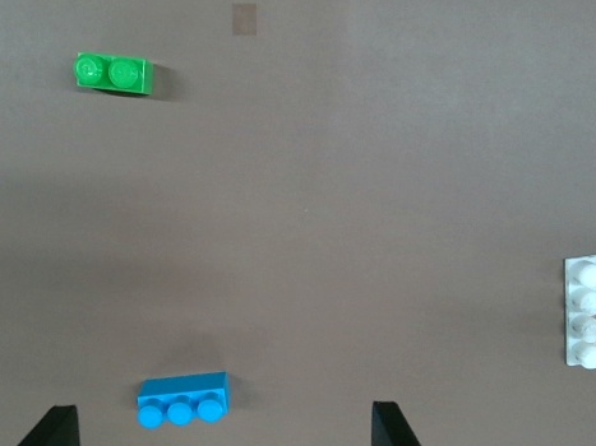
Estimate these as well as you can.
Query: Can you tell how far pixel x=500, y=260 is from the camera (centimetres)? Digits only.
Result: 55.8
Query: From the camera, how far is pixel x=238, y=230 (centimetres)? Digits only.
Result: 52.5
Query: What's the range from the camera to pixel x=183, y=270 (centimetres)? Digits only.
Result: 52.9
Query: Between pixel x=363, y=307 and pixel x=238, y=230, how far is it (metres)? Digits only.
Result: 0.164
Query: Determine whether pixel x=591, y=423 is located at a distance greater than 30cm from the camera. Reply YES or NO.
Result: YES
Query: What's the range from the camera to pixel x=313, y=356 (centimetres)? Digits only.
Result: 56.2
